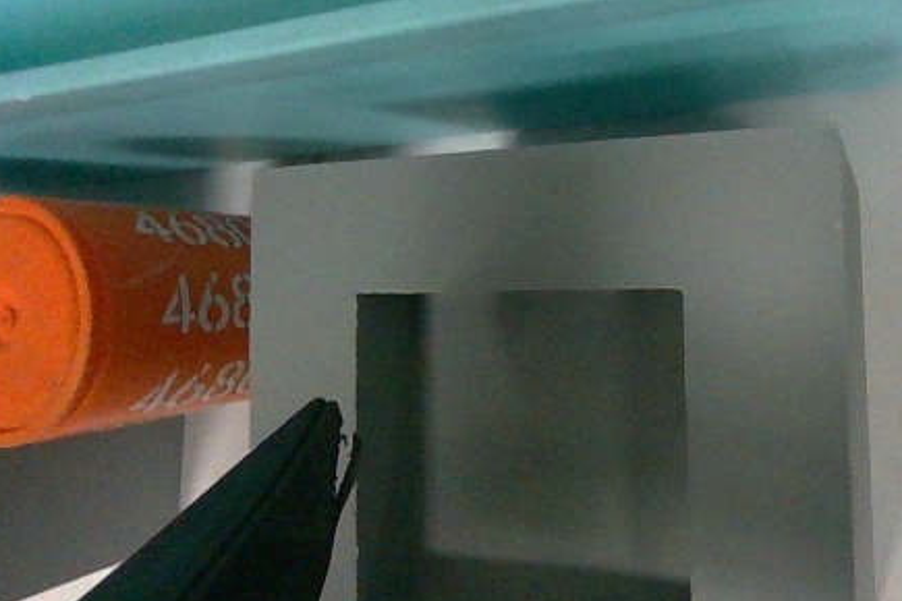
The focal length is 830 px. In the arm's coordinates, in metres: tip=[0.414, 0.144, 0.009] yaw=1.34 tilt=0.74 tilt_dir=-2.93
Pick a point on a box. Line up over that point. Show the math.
Box: pixel (536, 7)
Spot straight below the gripper: (661, 400)
Gap right in the image ≈ -0.008 m
Gap up in the image ≈ 0.045 m
Image right, in the arm's axes = (cos(yaw), sin(yaw)) = (cos(1.34), sin(1.34)) = (0.229, 0.973)
Image up, in the arm's axes = (-sin(yaw), cos(yaw)) = (-0.973, 0.229)
Move = gap right × image right + gap up × image up = -0.008 × (0.229, 0.973) + 0.045 × (-0.973, 0.229) = (-0.046, 0.003) m
Target = tip + move = (0.414, 0.144) + (-0.046, 0.003) = (0.368, 0.147) m
Length of the move = √((-0.046)² + 0.003²) = 0.046 m
Lined up before the move (within 0.02 m)? 0.046 ≥ 0.02, so no
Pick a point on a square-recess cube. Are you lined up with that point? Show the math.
Square-recess cube: pixel (782, 334)
Spot straight below the gripper: (661, 400)
Gap right in the image ≈ 0.016 m
Gap up in the image ≈ 0.009 m
Image right, in the arm's axes = (cos(yaw), sin(yaw)) = (cos(1.34), sin(1.34)) = (0.229, 0.973)
Image up, in the arm's axes = (-sin(yaw), cos(yaw)) = (-0.973, 0.229)
Move = gap right × image right + gap up × image up = 0.016 × (0.229, 0.973) + 0.009 × (-0.973, 0.229) = (-0.005, 0.018) m
Target = tip + move = (0.414, 0.144) + (-0.005, 0.018) = (0.409, 0.162) m
Length of the move = √((-0.005)² + 0.018²) = 0.019 m
Lined up (within 0.02 m)? 0.019 < 0.02, so yes
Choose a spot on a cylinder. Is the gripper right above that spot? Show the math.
Cylinder: pixel (79, 318)
Spot straight below the gripper: (661, 400)
Gap right in the image ≈ -0.105 m
Gap up in the image ≈ 0.009 m
Image right, in the arm's axes = (cos(yaw), sin(yaw)) = (cos(1.34), sin(1.34)) = (0.229, 0.973)
Image up, in the arm's axes = (-sin(yaw), cos(yaw)) = (-0.973, 0.229)
Move = gap right × image right + gap up × image up = -0.105 × (0.229, 0.973) + 0.009 × (-0.973, 0.229) = (-0.033, -0.100) m
Target = tip + move = (0.414, 0.144) + (-0.033, -0.100) = (0.381, 0.044) m
Length of the move = √((-0.033)² + (-0.100)²) = 0.105 m
Lined up (within 0.02 m)? 0.105 ≥ 0.02, so no
